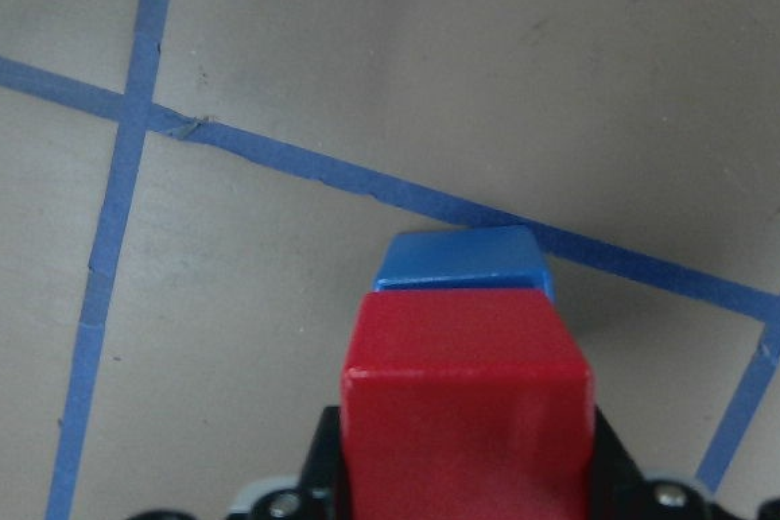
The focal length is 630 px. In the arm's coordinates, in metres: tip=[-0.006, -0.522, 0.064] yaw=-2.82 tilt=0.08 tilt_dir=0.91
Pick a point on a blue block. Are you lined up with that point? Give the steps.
Blue block: pixel (500, 256)
Where the gripper would land: (458, 438)
Offset right in the image ≈ 0.012 m
Offset up in the image ≈ 0.040 m
Image right, in the arm's axes = (cos(yaw), sin(yaw)) = (cos(-2.82), sin(-2.82)) = (-0.949, -0.316)
Image up, in the arm's axes = (-sin(yaw), cos(yaw)) = (0.316, -0.949)
Move = offset right × image right + offset up × image up = 0.012 × (-0.949, -0.316) + 0.040 × (0.316, -0.949) = (0.001, -0.042) m
New position = tip + move = (-0.006, -0.522) + (0.001, -0.042) = (-0.005, -0.564) m
Length of the move = √(0.001² + (-0.042)²) = 0.042 m
Lined up (within 0.02 m)? 0.042 ≥ 0.02, so no
